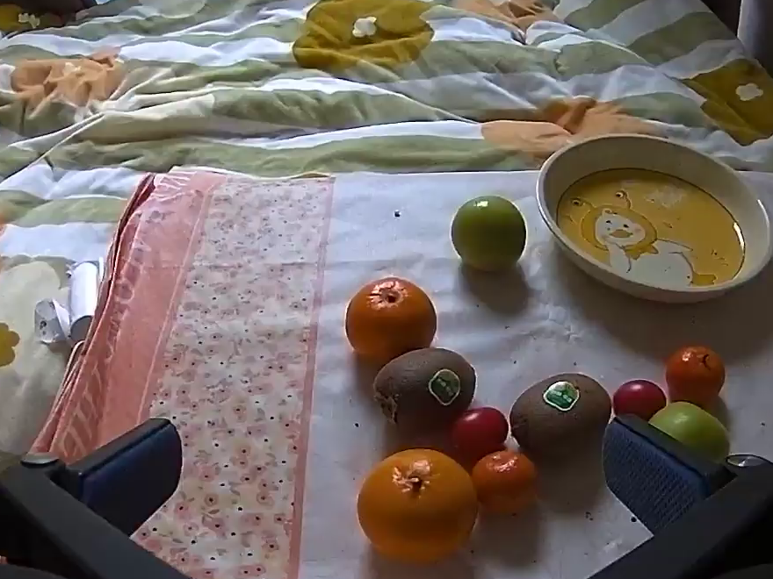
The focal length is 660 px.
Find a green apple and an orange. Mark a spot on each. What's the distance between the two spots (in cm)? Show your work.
Green apple: pixel (682, 416), depth ≈ 33.9 cm
Orange: pixel (418, 507), depth ≈ 31.1 cm
Gap in the image plane ≈ 15.5 cm
Depth gap = 33.9 − 31.1 = 2.8 cm
Distance = √(gap in the image plane² + depth gap²) = √(15.5² + 2.8²) = 15.8 cm
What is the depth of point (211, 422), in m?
0.407
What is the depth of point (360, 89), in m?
1.032
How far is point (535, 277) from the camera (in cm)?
49.1
